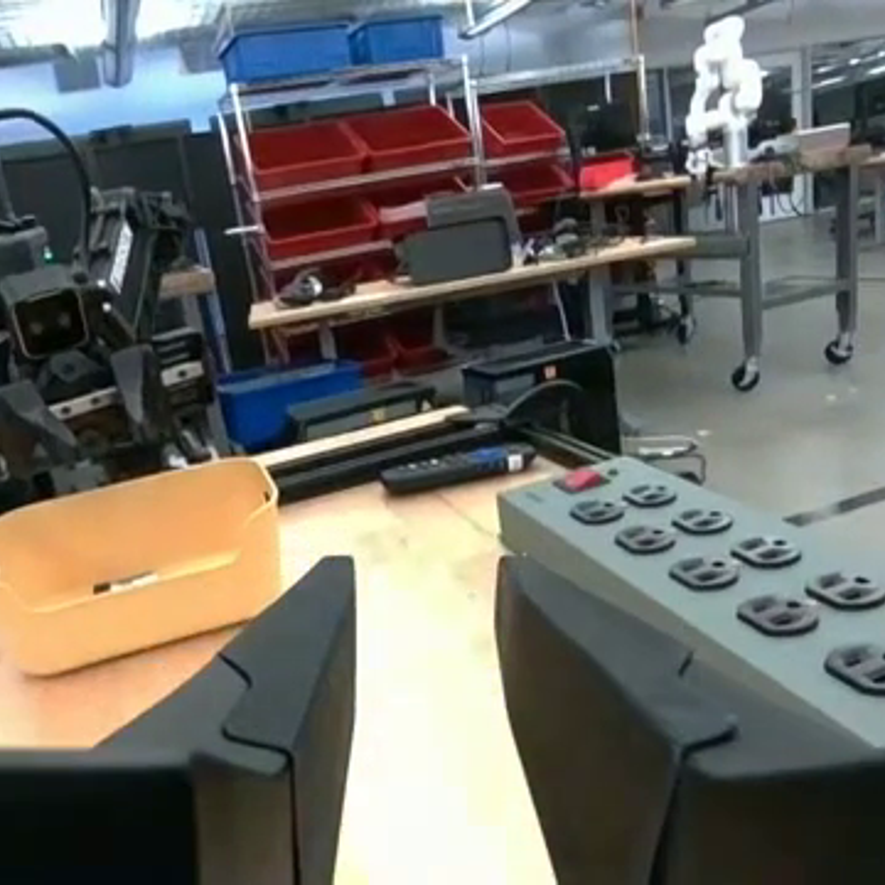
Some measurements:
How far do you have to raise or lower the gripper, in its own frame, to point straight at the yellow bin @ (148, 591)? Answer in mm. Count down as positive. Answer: 201
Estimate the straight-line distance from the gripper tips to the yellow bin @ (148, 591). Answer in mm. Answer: 413
